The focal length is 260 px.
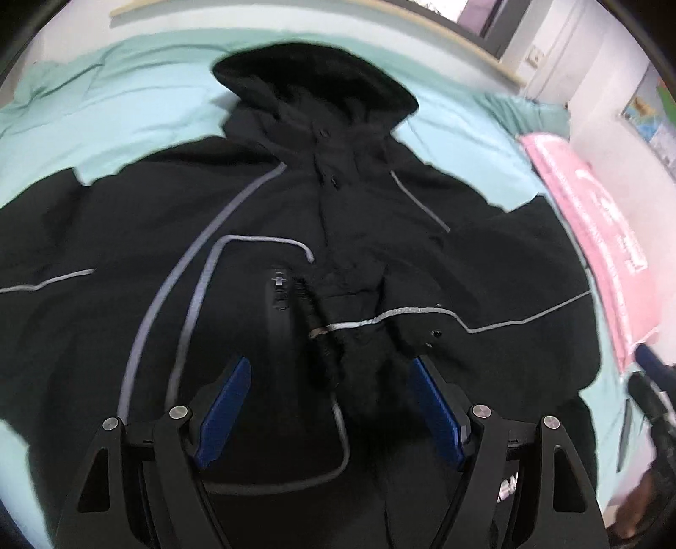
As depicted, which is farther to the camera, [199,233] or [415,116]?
[415,116]

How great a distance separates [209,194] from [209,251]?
0.177ft

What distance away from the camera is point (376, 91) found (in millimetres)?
303

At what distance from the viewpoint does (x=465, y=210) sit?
277mm

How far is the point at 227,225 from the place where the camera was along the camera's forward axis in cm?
16.9

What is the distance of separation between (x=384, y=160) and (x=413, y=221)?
0.089 metres

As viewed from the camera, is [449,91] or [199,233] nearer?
[199,233]

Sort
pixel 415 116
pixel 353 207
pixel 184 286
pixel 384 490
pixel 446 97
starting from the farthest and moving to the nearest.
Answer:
pixel 446 97
pixel 415 116
pixel 353 207
pixel 184 286
pixel 384 490

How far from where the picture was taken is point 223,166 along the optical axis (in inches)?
7.81

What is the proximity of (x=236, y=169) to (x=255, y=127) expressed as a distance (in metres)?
0.062

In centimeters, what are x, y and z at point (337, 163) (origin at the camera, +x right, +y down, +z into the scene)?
(0.0, -10.9, 24.1)

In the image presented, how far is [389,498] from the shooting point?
10.2 cm

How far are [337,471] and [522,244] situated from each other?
0.244 metres

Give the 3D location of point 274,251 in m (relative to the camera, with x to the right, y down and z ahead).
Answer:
(-0.042, -0.016, 0.171)

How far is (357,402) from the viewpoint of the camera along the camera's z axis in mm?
127

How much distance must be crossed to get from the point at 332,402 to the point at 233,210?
145mm

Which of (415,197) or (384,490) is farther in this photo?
(415,197)

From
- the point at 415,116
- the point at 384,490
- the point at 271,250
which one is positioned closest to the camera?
the point at 384,490

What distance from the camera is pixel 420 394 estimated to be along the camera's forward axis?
94 millimetres

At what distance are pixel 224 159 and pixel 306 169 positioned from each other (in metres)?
0.076

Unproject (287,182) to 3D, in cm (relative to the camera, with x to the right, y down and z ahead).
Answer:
(-4.3, -7.9, 21.1)

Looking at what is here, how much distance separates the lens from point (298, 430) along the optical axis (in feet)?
0.385

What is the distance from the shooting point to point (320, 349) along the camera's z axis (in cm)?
13.7
